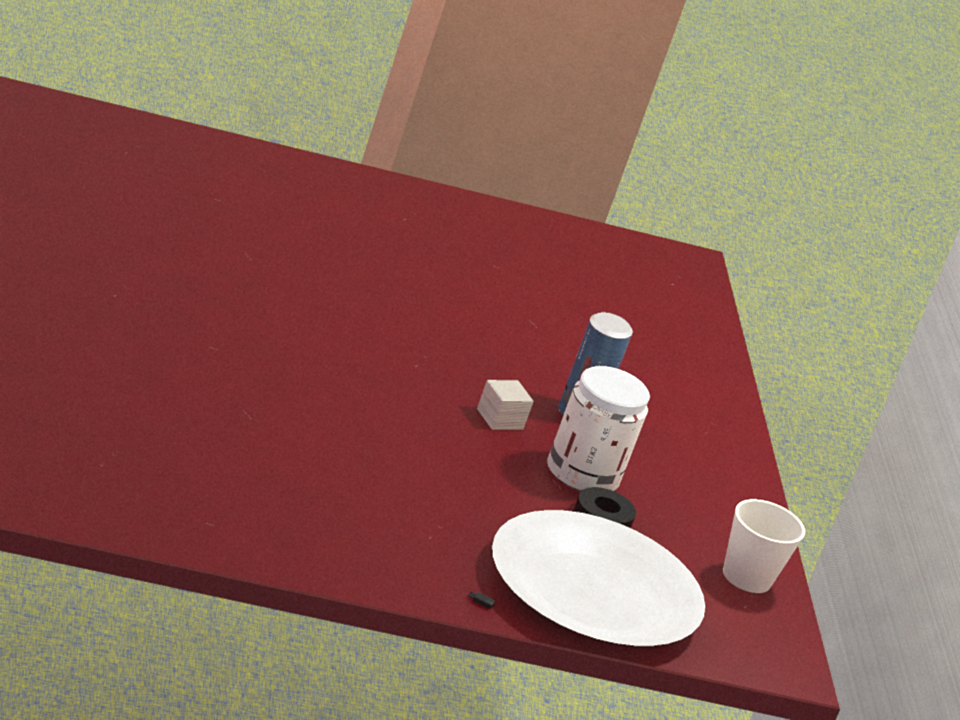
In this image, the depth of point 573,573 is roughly 355 centimeters.
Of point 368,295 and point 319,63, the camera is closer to point 368,295.
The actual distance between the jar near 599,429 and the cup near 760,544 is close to 23 centimeters.
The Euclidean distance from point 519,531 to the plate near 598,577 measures 10 centimeters.
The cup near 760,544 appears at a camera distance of 360 centimeters.
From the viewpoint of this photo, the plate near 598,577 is 356 centimeters away.
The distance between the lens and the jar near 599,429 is 367 centimeters.
